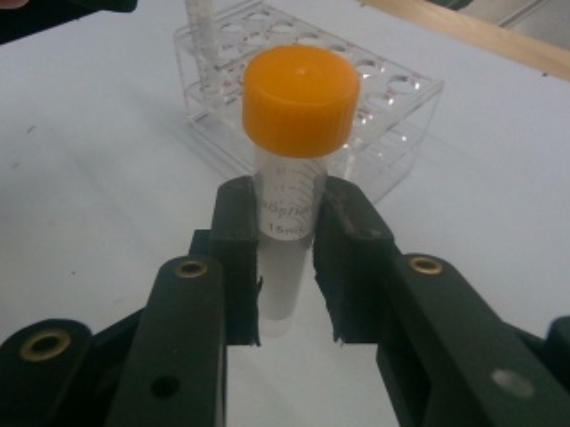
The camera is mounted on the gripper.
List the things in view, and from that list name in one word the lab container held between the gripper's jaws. Tube
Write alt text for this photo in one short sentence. A dark robotic gripper holds an orange-capped object upright above a pale surface, with a holder behind it.
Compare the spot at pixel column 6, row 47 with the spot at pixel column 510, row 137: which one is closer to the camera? The spot at pixel column 510, row 137.
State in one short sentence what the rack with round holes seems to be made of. It seems to be made of clear plastic, such as acrylic.
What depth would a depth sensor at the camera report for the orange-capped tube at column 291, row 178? 7.5 centimeters.
